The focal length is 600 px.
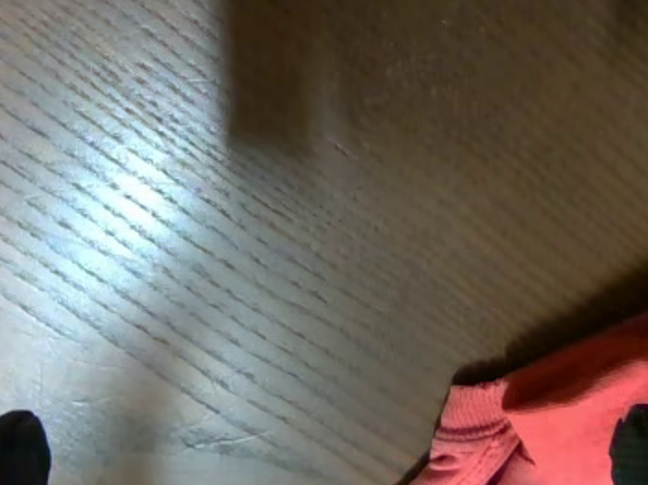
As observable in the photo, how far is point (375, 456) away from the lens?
0.199 m

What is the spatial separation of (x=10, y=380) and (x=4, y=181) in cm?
6.5

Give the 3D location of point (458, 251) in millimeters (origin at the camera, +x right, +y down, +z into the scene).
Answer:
(38, 2, 169)

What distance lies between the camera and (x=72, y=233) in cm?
16.4

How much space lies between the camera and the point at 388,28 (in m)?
0.143

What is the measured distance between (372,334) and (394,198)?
4.3cm

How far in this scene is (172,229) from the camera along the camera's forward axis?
0.164 metres

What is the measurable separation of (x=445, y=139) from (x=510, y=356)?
2.87 inches

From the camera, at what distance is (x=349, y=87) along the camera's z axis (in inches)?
5.86

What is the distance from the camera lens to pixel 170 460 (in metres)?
0.198

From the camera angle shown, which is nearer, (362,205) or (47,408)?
(362,205)

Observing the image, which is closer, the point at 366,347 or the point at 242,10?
the point at 242,10

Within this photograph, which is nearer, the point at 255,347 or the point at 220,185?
the point at 220,185

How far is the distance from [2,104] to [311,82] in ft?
0.252

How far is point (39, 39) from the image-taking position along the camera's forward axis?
0.142m

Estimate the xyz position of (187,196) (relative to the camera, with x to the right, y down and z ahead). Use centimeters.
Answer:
(-3.6, -1.2, 16.0)

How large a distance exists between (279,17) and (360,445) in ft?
0.440

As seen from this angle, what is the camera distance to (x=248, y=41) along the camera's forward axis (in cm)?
14.4

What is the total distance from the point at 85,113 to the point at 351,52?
2.68 inches

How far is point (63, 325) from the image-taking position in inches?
6.91

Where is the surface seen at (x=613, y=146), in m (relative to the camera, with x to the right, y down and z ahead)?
(0.077, -0.025, 0.156)
